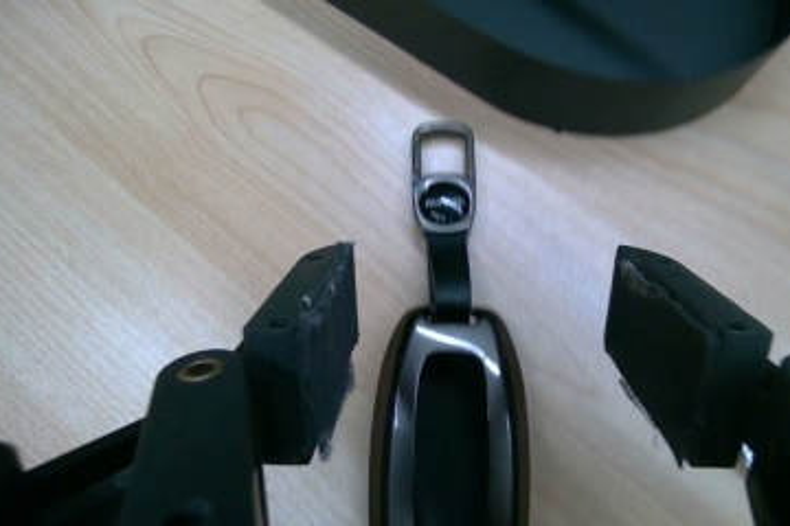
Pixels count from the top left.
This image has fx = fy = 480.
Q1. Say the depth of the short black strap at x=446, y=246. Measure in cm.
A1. Approx. 14.6 cm.

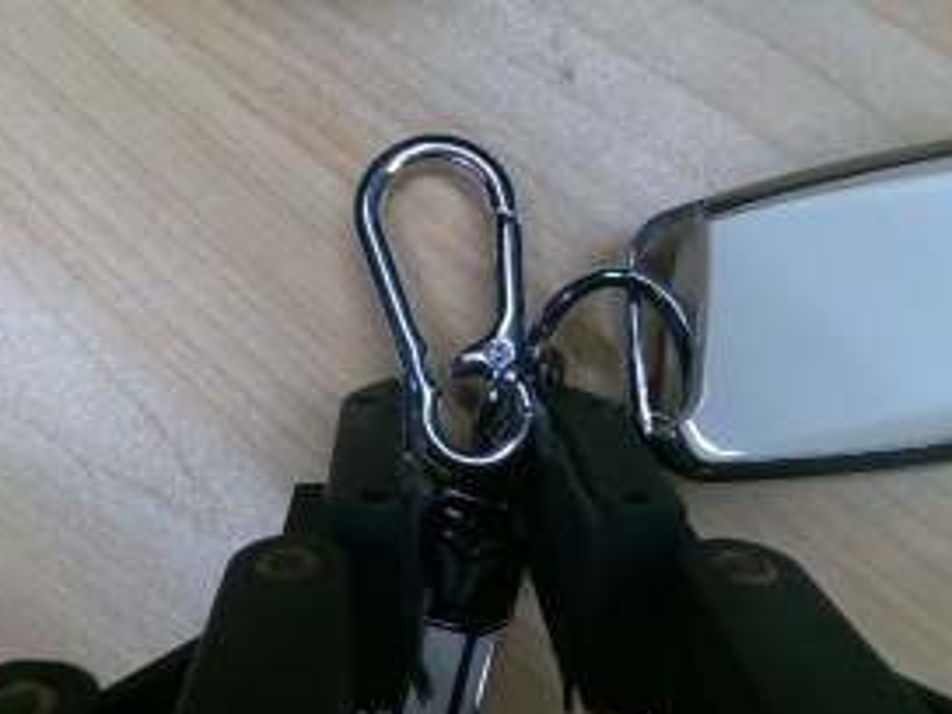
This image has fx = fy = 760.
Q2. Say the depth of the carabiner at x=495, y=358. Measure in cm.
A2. Approx. 9.1 cm.

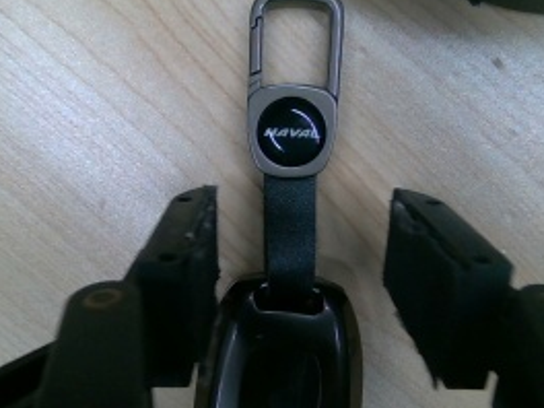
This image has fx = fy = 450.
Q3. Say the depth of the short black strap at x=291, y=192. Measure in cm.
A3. Approx. 10.5 cm.

